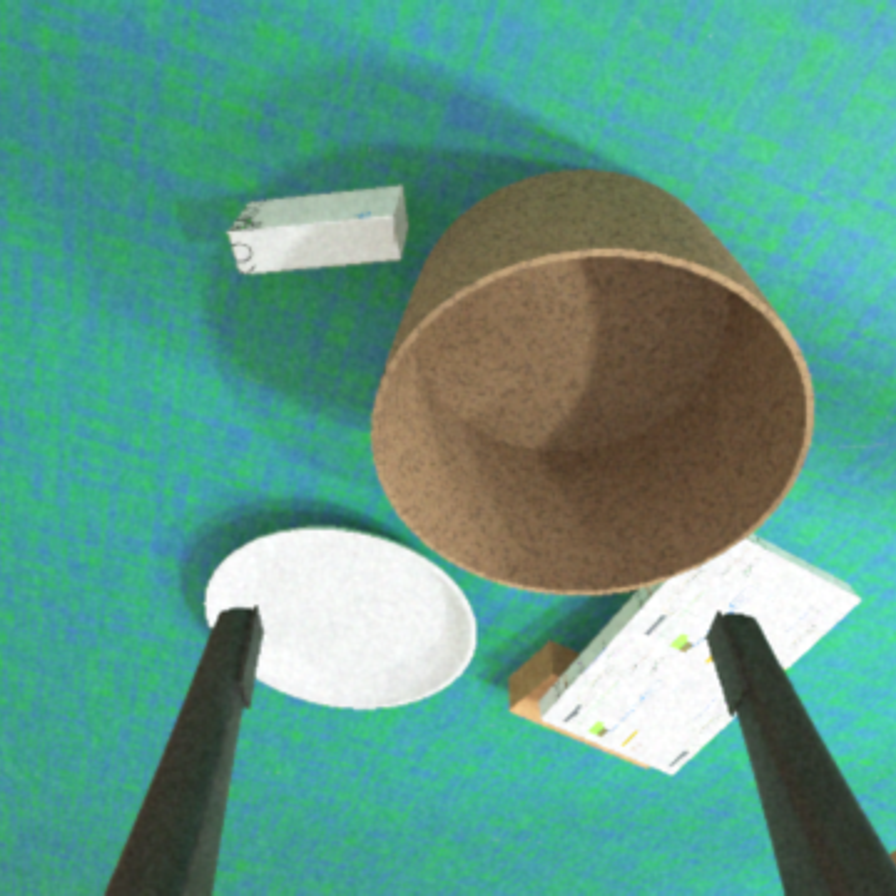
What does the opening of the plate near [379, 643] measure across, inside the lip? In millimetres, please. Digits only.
155
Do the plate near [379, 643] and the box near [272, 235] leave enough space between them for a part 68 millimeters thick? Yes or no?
Yes
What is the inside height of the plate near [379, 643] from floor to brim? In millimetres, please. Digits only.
16
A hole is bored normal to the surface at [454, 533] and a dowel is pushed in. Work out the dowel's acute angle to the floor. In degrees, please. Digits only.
2
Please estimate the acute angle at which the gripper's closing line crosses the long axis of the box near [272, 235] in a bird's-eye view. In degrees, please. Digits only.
8
